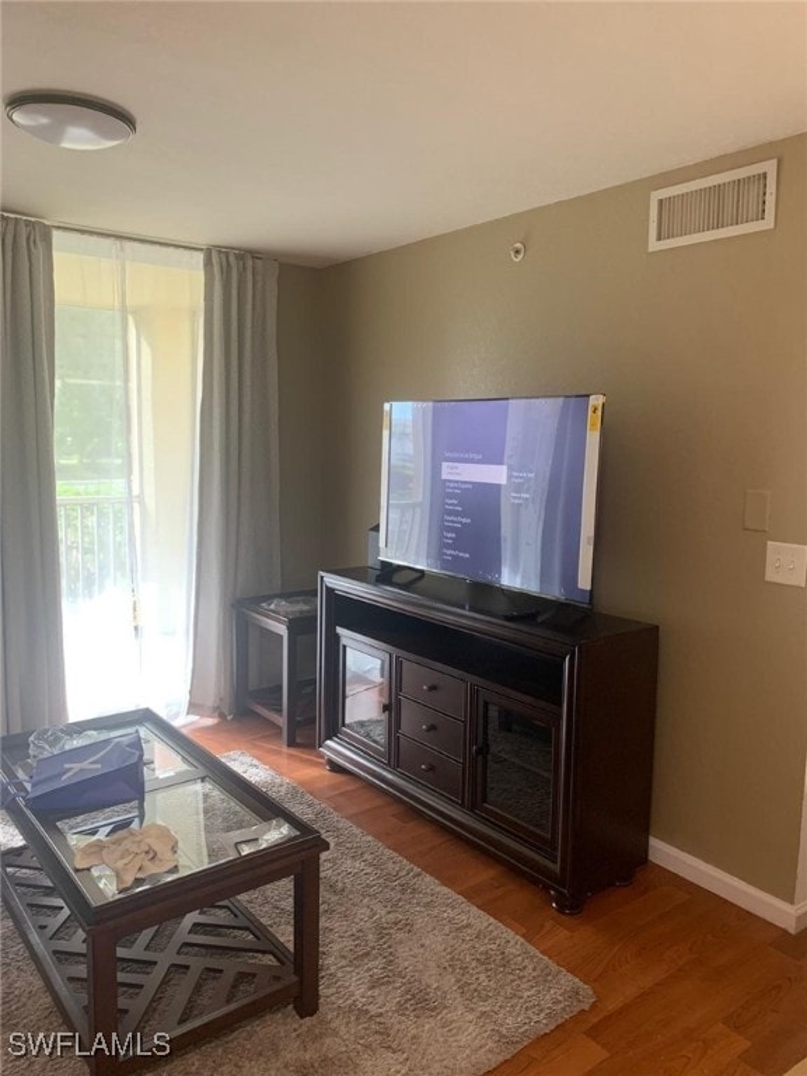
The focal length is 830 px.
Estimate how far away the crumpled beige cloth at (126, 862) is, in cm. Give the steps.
Edge pixels: (76, 870), (177, 839)
True span: about 24.4 cm
Span in the image = sqrt((177 - 76)^2 + (870 - 839)^2) = 106 px
Depth = focal length * true span / span in the image = 830 * 24.4 / 106 = 191.1 cm
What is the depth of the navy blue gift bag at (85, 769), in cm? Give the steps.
Edge pixels: (27, 793), (144, 765)
True span: about 31.9 cm
Span in the image = sqrt((144 - 27)^2 + (793 - 765)^2) = 120 px
Depth = focal length * true span / span in the image = 830 * 31.9 / 120 = 220.6 cm
